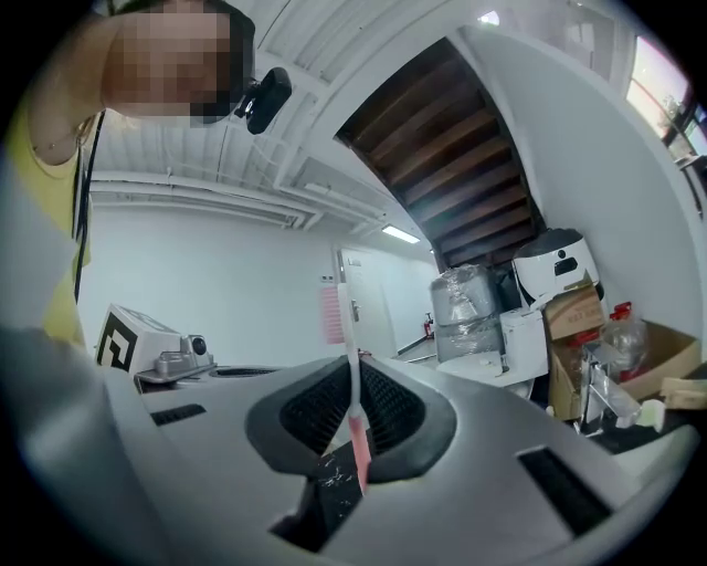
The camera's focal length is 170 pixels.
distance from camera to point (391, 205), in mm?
around 2724 mm

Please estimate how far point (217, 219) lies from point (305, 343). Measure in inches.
around 76.2 in

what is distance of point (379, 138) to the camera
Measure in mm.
around 1323 mm

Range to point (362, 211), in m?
around 2.503 m

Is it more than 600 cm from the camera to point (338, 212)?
nope

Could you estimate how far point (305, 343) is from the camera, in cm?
around 203.0 cm

